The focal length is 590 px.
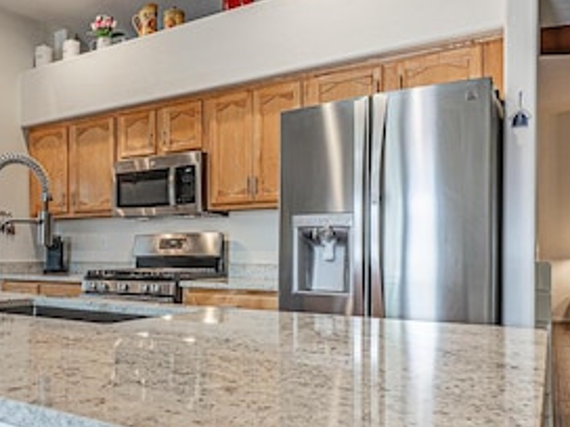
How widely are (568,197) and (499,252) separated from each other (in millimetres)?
7239

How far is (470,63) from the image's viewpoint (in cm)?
326

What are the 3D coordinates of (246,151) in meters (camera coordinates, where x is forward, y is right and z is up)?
(3.87, -0.28, 0.38)

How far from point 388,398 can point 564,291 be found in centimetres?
946

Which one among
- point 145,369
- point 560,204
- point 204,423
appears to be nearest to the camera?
point 204,423

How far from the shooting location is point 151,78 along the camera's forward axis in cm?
412

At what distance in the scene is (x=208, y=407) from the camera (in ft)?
2.29

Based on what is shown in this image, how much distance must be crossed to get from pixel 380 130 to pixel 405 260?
608 mm

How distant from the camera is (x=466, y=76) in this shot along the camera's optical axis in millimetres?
3261

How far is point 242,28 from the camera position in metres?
3.82

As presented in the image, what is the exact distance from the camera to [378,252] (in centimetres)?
285

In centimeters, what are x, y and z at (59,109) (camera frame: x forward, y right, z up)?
(445, -177, 81)

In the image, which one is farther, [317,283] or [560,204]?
[560,204]

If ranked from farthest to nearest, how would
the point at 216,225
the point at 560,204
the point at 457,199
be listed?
1. the point at 560,204
2. the point at 216,225
3. the point at 457,199

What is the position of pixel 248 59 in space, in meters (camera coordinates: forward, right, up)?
(3.79, -0.26, 0.94)

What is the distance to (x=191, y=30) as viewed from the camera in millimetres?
3995

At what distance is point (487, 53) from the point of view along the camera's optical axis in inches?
127

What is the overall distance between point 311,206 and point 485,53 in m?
1.11

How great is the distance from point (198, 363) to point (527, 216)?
2.32 m

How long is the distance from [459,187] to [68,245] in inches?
133

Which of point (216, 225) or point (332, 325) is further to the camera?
point (216, 225)

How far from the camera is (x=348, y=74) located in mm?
3561

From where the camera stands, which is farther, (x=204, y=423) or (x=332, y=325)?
(x=332, y=325)
